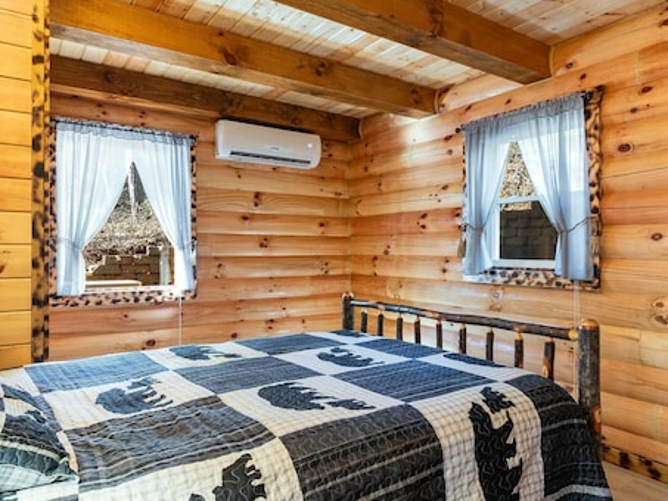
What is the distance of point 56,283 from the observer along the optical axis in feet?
11.1

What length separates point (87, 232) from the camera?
346 centimetres

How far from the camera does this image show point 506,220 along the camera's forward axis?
332 cm

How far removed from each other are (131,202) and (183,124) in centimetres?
70

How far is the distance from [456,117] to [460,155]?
28 centimetres

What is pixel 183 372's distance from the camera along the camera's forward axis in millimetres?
1937

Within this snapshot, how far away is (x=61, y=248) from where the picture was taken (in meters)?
3.38

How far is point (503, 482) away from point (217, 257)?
2988mm

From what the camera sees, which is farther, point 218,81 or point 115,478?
point 218,81

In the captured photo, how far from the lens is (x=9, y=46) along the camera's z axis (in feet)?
6.92

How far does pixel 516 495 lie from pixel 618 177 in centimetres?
191

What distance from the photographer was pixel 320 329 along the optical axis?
4.56 metres

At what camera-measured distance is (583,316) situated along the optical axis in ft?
9.23

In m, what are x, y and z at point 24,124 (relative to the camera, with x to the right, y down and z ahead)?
(-1.25, -0.51, 2.12)

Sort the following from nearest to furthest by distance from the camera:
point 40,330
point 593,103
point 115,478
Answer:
point 115,478 < point 40,330 < point 593,103

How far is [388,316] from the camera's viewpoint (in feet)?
13.5

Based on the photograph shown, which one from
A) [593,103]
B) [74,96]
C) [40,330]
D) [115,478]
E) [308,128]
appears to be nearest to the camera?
[115,478]

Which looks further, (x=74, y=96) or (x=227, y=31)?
(x=74, y=96)

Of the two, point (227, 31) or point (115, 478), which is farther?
point (227, 31)

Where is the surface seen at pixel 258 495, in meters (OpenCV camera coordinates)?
(-0.16, 0.53, 1.10)

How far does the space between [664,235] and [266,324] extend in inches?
116

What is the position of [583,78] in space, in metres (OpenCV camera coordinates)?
(1.43, -0.98, 2.81)

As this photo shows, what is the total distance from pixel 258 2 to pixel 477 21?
111 centimetres
